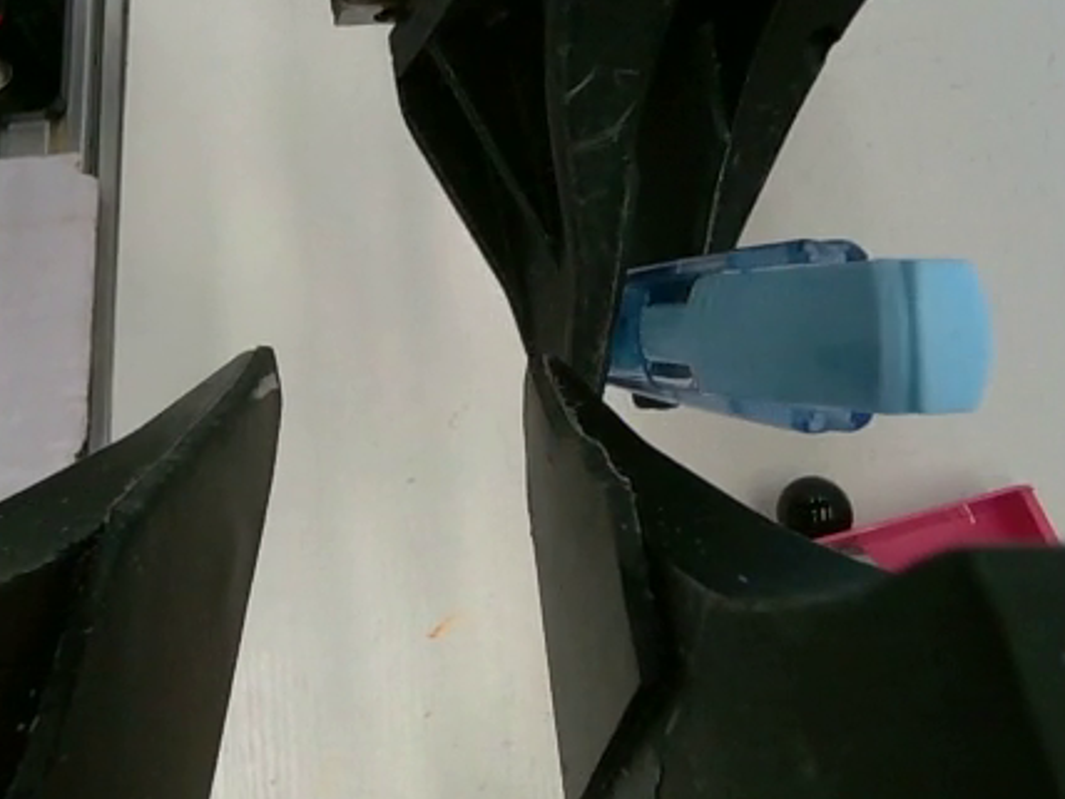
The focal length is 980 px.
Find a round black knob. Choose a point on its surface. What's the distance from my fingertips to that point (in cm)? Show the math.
Where the fingertips would meet: at (399, 377), depth: about 14.9 cm
Round black knob: at (814, 509), depth: about 39.8 cm
Forward = object depth - fingertip depth = 39.8 - 14.9 = 24.9 cm
Right of the fingertips: about 15.9 cm
Down from the fingertips: about 8.2 cm
Total distance = sqrt(forward^2 + right^2 + down^2) = sqrt(24.9^2 + 15.9^2 + 8.2^2) = 30.7 cm
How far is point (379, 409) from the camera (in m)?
0.446
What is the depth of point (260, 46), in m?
0.522
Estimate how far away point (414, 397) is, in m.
0.448
